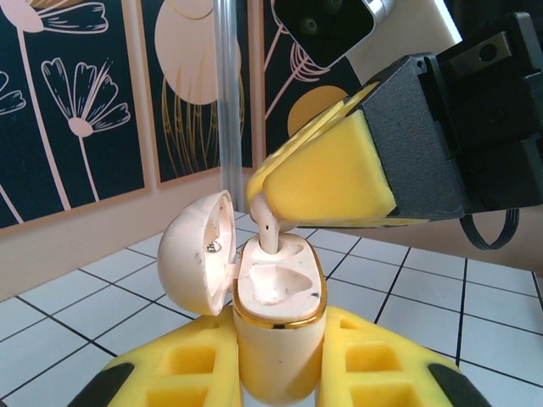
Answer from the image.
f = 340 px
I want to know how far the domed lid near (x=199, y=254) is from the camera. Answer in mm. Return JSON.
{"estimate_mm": 67}
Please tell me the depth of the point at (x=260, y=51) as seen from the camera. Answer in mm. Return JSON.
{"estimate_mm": 804}
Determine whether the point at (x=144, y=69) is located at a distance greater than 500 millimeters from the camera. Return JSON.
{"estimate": true}
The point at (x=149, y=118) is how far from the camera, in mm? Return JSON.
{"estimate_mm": 690}
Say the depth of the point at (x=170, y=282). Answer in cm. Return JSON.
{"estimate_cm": 7.0}
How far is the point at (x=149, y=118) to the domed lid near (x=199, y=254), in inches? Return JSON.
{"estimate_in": 27.2}
